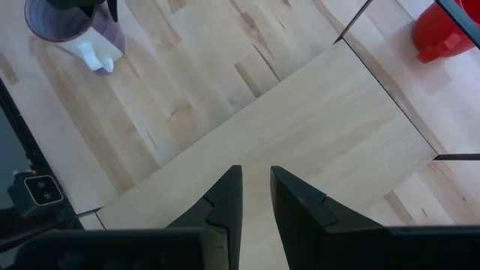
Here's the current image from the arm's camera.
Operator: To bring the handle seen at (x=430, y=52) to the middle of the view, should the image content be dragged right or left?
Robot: left
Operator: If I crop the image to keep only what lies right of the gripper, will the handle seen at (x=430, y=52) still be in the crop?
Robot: yes
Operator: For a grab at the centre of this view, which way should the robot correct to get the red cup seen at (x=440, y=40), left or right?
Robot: right
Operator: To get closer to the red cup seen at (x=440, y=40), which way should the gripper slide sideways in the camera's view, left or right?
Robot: right
